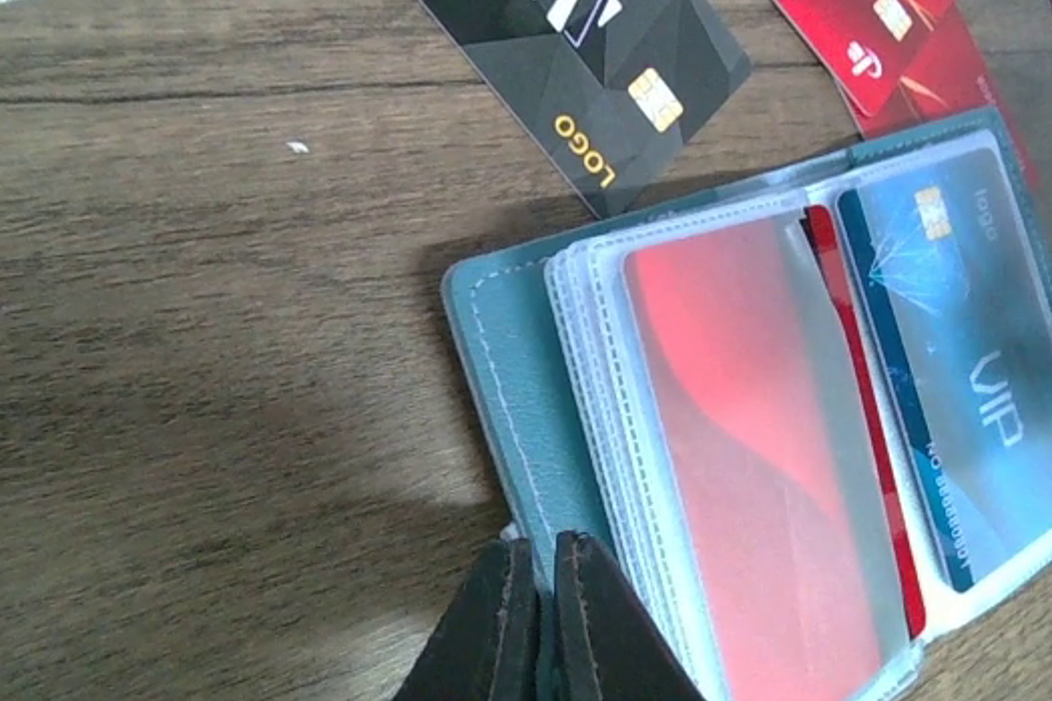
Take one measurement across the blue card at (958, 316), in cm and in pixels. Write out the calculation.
Actual span ~ 8.6 cm
Endpoints: (913, 169), (1029, 545)
Apparent span = sqrt((1029 - 913)**2 + (545 - 169)**2) = 393 px
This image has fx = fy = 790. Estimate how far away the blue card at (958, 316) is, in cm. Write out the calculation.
Distance = focal length * actual span / apparent span = 790 * 8.6 / 393 = 17.3 cm
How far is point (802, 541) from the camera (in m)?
0.136
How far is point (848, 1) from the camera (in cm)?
18.1
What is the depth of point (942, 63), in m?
0.195
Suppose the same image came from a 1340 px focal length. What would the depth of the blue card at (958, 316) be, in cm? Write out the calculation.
Distance = focal length * actual span / apparent span = 1340 * 8.6 / 393 = 29.3 cm
